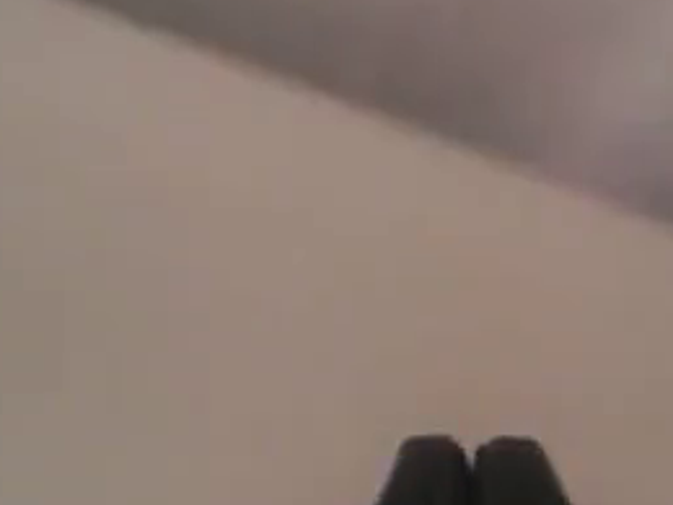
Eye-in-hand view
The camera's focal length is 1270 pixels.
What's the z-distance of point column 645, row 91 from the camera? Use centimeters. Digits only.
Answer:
79.3
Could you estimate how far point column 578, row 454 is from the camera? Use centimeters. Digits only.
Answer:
63.7
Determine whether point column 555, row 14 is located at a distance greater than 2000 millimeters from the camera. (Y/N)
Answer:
N
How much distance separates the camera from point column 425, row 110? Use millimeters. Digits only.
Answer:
812
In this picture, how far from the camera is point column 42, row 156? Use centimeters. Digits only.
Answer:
66.6
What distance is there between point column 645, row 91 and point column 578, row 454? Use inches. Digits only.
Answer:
10.5
